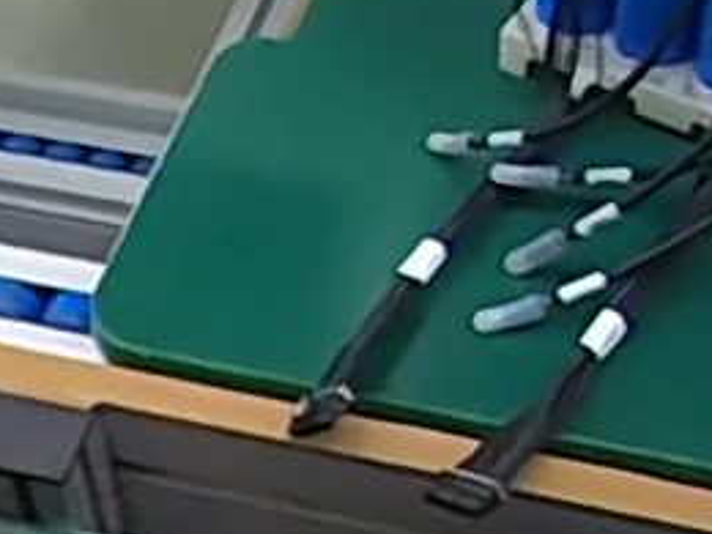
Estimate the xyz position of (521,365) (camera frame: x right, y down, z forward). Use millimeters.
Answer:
(68, 40, 685)

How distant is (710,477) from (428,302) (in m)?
0.137

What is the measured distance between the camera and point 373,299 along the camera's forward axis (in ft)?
2.364

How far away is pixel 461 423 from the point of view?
67.1cm

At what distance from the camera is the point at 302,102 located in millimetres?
814

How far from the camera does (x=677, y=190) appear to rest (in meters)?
0.735

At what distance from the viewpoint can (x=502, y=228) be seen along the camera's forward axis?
2.398 ft

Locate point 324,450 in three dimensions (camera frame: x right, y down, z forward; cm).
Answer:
(-1.3, 7.4, 67.3)

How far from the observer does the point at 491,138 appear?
738 millimetres

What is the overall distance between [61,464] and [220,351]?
83 mm

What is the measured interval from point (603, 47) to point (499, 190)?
0.100 meters

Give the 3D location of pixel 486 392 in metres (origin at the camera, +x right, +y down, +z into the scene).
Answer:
(0.053, 0.051, 0.678)

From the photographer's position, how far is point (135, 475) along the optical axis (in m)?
0.730

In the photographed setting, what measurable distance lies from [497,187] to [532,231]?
0.028 metres

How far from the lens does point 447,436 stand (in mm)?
666

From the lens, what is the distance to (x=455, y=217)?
736 millimetres

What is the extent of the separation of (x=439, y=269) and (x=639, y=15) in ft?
0.546
